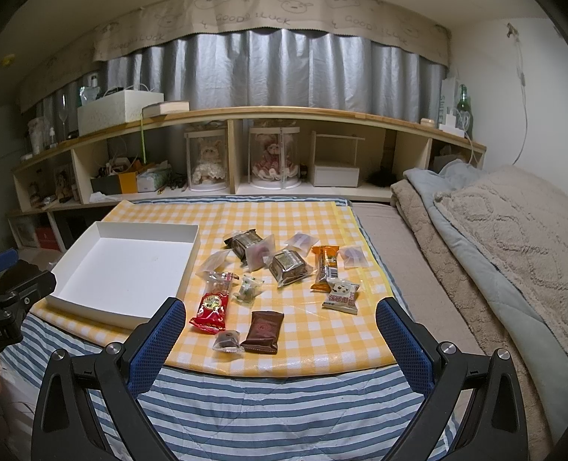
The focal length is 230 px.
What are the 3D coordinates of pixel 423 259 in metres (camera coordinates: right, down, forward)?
(0.375, 0.077, 0.532)

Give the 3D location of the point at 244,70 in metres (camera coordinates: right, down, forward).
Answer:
(-0.167, -0.689, 0.800)

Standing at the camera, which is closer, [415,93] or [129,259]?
[129,259]

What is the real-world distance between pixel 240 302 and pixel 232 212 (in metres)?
0.309

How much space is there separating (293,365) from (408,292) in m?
0.307

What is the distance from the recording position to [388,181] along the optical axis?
91.1 centimetres

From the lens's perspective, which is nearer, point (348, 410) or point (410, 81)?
point (348, 410)

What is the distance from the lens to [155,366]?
0.234ft

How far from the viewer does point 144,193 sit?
30.62 inches

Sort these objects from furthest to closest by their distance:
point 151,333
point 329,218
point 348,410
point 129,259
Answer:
point 329,218 > point 129,259 > point 348,410 > point 151,333

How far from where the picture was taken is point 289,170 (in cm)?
79.9

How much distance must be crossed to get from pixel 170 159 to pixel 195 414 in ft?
3.281

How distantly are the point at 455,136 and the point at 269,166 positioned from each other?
29.60 inches

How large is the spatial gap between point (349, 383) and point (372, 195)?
0.676 m

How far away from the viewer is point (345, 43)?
730 millimetres

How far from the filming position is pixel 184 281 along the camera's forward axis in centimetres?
38.7

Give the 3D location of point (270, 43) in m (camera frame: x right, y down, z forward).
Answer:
(-0.051, -0.795, 0.736)

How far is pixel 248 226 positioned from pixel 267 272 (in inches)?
6.65

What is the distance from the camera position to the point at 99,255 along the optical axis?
1.412 ft

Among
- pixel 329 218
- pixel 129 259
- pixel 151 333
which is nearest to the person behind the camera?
pixel 151 333

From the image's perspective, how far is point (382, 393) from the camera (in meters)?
0.235

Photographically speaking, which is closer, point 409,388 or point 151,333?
point 151,333

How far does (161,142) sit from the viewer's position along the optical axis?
89.1cm
